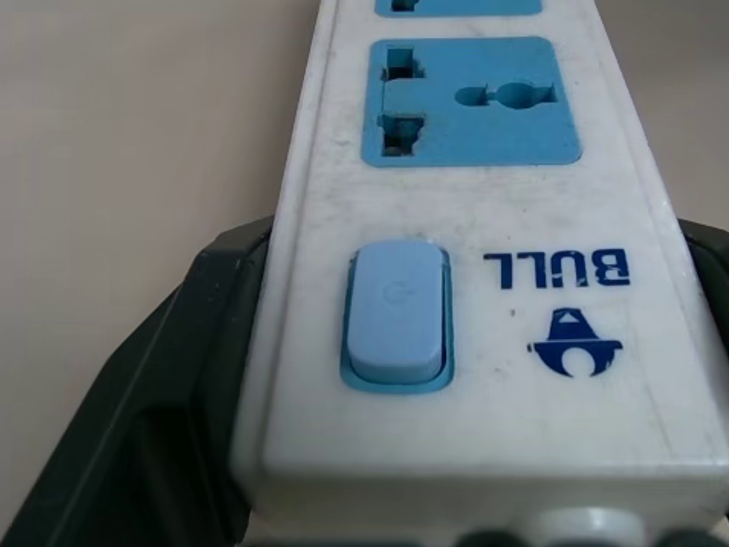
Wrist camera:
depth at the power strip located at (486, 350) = 6.7 cm
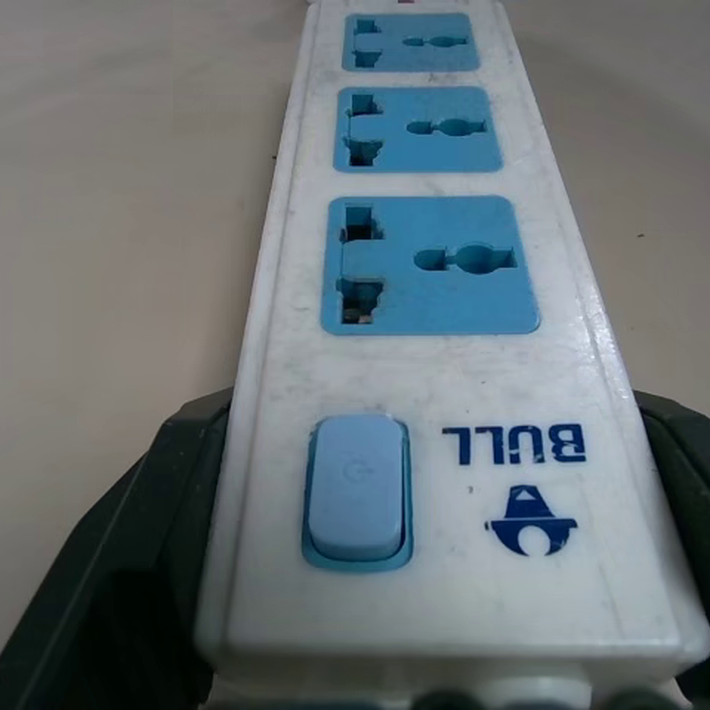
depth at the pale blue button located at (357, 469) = 6.9 cm
